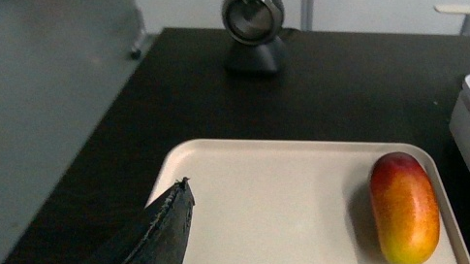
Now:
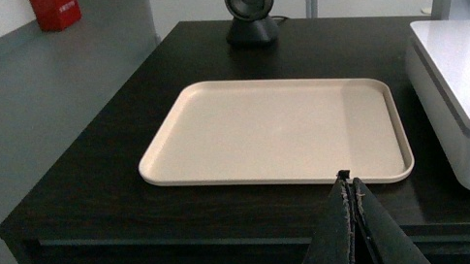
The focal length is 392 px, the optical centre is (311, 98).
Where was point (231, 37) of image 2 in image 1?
[228, 63]
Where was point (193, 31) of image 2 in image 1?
[181, 45]
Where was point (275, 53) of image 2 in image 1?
[283, 86]
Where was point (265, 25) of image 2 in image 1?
[271, 50]
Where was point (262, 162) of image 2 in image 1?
out of view
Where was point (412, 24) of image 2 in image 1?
[467, 77]
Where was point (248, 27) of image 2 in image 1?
[251, 53]
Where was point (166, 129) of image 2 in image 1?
hidden
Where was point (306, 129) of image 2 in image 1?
[334, 229]
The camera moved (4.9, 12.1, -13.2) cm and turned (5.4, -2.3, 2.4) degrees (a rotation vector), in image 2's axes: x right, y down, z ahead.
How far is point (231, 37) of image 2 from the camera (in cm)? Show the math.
In image 1: (228, 63)
Lens distortion: small
Without the rotation = (228, 63) rotated by (-5.4, 2.3, -2.4) degrees = (244, 103)
Shift in y = 103 - 37 = 66 px
Pixels from centre = 103 - 98 = 5 px
Depth = (focal length · move down - pixels from centre · move ahead) / shift = (392 · 12.1 - 5 · (-13.2)) / 66 = (4743.2 - (-66)) / 66 = 4809.2 / 66 = 72.9 cm
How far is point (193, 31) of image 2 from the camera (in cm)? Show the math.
In image 1: (181, 45)
Lens distortion: small
Without the rotation = (181, 45) rotated by (-5.4, 2.3, -2.4) degrees = (198, 88)
Shift in y = 88 - 31 = 57 px
Pixels from centre = 88 - 98 = -10 px
Depth = (focal length · move down - pixels from centre · move ahead) / shift = (392 · 12.1 - (-10) · (-13.2)) / 57 = (4743.2 - 132) / 57 = 4611.2 / 57 = 80.9 cm
